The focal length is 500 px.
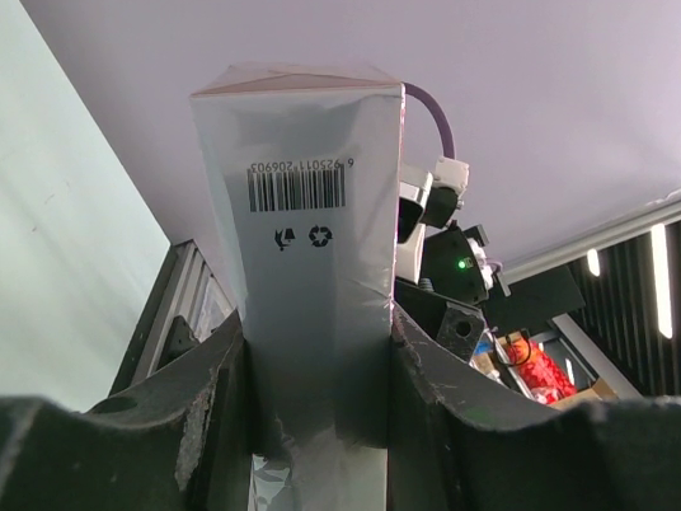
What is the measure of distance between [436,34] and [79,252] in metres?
0.602

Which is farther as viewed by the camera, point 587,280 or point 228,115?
point 587,280

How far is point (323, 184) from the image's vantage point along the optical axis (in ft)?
0.310

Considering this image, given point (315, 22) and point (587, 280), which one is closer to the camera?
point (315, 22)

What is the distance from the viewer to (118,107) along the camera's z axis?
748 millimetres

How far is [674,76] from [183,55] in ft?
2.701

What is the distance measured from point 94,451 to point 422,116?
838 millimetres

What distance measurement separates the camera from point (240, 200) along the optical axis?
0.094 meters

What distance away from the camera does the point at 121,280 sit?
59.4 cm

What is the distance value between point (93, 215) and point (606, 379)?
381.8 centimetres

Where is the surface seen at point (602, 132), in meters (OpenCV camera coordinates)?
(0.470, -0.220, 0.894)

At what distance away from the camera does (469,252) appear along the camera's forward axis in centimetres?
34.1

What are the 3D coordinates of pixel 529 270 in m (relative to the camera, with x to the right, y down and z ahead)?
(0.379, 0.029, 1.006)

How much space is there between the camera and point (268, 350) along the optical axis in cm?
10.9

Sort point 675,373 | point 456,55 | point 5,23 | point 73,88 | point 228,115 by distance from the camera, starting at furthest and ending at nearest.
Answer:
1. point 675,373
2. point 456,55
3. point 73,88
4. point 5,23
5. point 228,115

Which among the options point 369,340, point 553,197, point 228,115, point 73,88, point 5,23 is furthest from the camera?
point 553,197

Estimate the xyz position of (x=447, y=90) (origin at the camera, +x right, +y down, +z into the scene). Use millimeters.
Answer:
(176, -271, 816)

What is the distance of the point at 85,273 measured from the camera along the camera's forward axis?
0.526 metres

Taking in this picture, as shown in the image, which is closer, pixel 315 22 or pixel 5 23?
pixel 5 23

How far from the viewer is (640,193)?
970mm

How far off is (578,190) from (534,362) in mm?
2916

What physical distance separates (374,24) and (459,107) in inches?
7.80

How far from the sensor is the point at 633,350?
3426 mm
